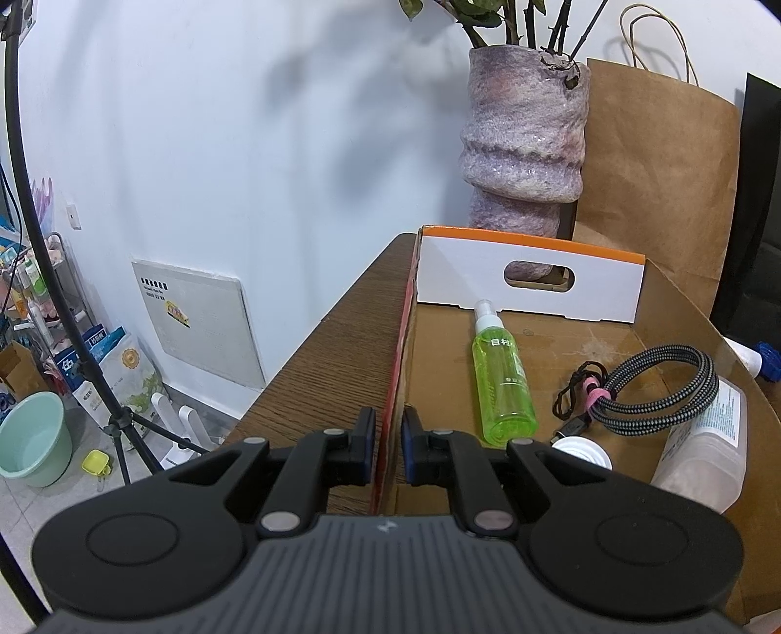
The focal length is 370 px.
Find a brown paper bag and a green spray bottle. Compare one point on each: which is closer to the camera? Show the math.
Brown paper bag: pixel (660, 168), depth ≈ 28.5 cm
Green spray bottle: pixel (503, 388), depth ≈ 20.5 cm
Compare the depths: 20.5 < 28.5
Answer: green spray bottle
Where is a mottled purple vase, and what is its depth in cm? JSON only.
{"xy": [524, 144], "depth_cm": 27.9}
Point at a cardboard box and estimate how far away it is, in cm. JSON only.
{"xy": [622, 307], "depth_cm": 30.2}
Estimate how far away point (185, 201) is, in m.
0.632
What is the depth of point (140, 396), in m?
0.998
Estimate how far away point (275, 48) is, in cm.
40.8
